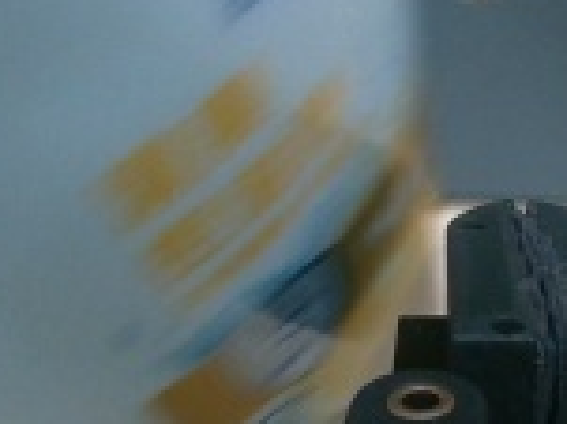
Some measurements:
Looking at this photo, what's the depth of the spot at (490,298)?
around 8.3 centimetres
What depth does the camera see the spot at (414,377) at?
around 7.6 centimetres
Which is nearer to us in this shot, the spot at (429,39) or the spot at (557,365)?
the spot at (557,365)
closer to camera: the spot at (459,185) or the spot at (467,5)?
the spot at (459,185)
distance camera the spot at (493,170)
around 15.7 centimetres
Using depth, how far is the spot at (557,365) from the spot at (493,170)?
around 8.6 centimetres
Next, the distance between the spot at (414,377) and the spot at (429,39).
around 12.1 centimetres
